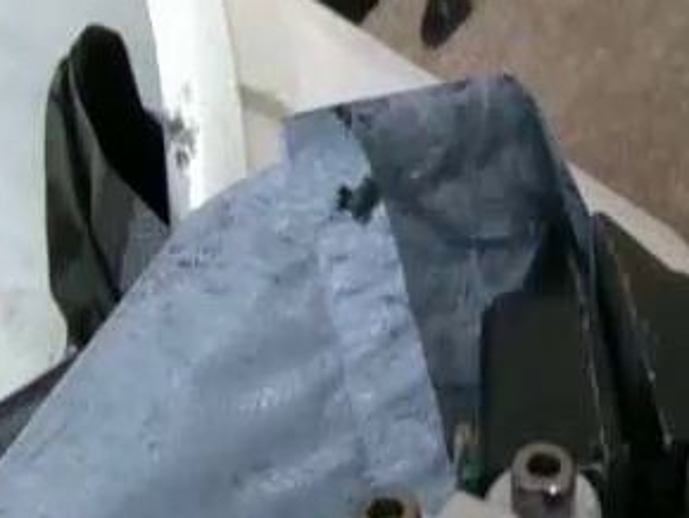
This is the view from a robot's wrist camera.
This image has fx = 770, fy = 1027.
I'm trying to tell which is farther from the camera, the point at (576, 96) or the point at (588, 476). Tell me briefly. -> The point at (576, 96) is the farther one.
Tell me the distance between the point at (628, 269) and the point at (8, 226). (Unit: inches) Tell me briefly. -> Around 10.2 inches, point to point.
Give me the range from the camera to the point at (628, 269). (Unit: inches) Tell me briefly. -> Around 4.5 inches.
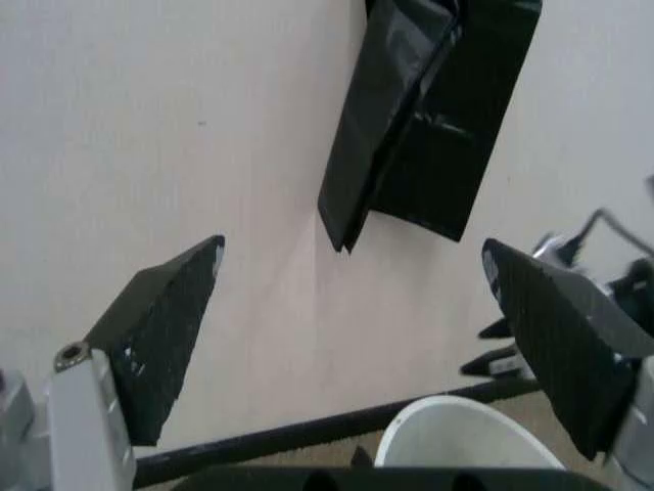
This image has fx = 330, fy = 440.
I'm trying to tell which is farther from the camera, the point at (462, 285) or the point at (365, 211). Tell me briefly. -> The point at (462, 285) is the farther one.
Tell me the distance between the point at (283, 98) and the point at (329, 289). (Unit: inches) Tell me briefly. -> Around 9.6 inches, point to point.
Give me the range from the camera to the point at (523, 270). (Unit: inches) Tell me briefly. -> Around 4.1 inches.
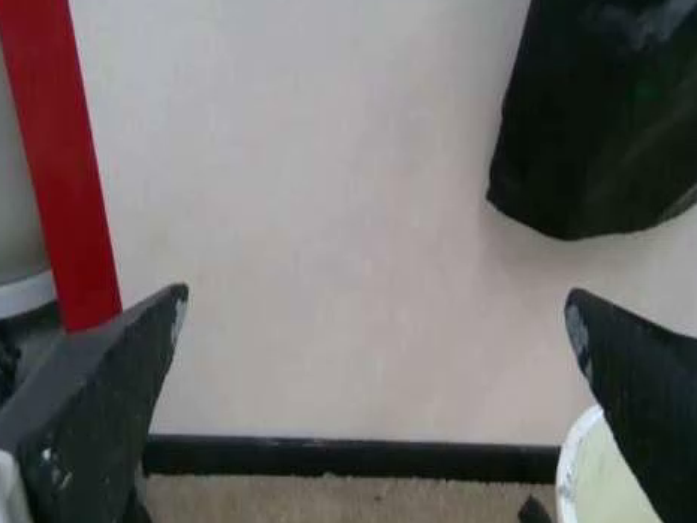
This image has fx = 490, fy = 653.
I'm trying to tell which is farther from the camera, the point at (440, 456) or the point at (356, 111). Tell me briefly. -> The point at (440, 456) is the farther one.
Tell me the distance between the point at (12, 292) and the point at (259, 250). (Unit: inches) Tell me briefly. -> Around 21.9 inches, point to point.
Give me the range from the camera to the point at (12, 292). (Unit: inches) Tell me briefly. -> Around 33.0 inches.
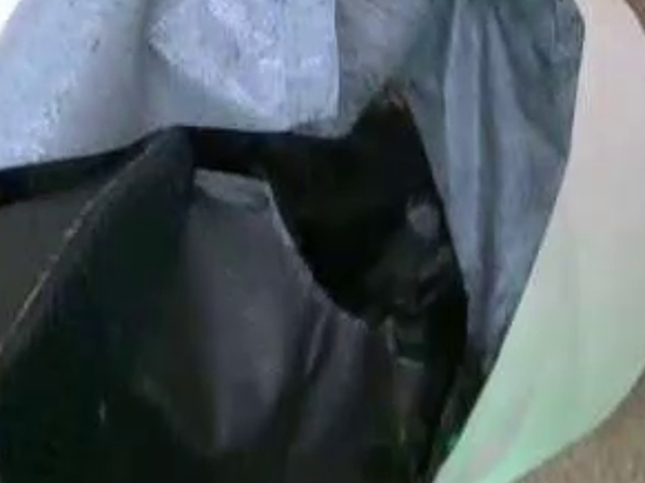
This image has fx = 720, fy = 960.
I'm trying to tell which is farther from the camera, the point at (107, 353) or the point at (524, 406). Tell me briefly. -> The point at (524, 406) is the farther one.
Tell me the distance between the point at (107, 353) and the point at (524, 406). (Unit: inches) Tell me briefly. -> Around 7.6 inches, point to point.
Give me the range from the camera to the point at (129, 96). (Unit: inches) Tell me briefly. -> Around 4.4 inches.
